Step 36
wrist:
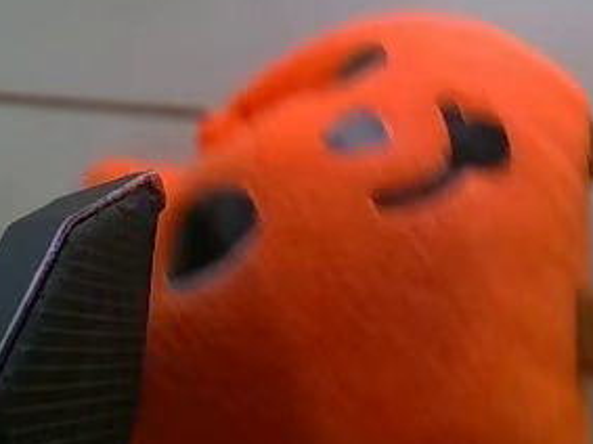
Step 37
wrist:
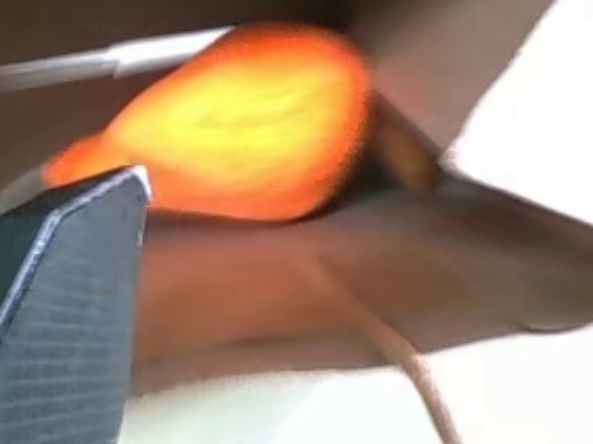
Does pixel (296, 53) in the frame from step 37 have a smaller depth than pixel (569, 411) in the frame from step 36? No
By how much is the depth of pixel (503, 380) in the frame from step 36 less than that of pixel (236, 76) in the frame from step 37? 11.4 centimetres
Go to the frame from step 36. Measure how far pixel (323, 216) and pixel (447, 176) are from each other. 1.6 centimetres
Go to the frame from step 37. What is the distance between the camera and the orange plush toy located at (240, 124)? 20.3 centimetres
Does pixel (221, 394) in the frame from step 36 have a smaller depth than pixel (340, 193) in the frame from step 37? Yes
